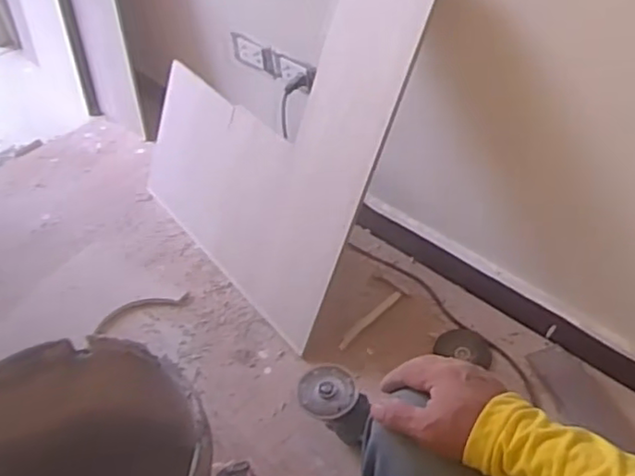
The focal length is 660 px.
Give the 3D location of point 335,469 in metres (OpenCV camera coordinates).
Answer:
(0.030, 0.353, 0.990)

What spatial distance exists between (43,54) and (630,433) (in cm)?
187.3

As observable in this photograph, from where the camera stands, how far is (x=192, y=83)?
1.39 metres

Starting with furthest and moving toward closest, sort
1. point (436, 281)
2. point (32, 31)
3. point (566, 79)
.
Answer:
point (32, 31) → point (436, 281) → point (566, 79)

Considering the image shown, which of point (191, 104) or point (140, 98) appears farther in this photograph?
point (140, 98)

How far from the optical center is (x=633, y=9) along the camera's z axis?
93.4cm

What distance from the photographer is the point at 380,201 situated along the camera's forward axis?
1316mm

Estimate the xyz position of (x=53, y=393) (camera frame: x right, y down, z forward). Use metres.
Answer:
(-0.322, 0.192, 0.840)

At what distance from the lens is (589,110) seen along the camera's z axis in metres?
1.01

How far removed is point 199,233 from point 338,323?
0.40 m

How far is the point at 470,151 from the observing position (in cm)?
113.1

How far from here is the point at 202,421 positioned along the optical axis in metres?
0.76

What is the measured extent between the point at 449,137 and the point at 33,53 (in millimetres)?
1437

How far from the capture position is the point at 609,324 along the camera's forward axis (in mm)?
1054

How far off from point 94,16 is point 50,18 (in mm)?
392

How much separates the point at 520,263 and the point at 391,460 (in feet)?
2.21

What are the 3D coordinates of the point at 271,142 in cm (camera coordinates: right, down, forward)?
(-7.9, -16.8, 119.5)

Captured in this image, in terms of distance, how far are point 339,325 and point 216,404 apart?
0.25 m

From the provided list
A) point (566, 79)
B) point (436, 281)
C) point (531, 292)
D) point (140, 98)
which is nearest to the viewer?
point (566, 79)

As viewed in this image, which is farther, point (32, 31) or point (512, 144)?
point (32, 31)

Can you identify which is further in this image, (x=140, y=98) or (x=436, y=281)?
(x=140, y=98)

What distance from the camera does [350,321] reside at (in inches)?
46.87

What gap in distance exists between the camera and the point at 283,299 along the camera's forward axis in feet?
3.96
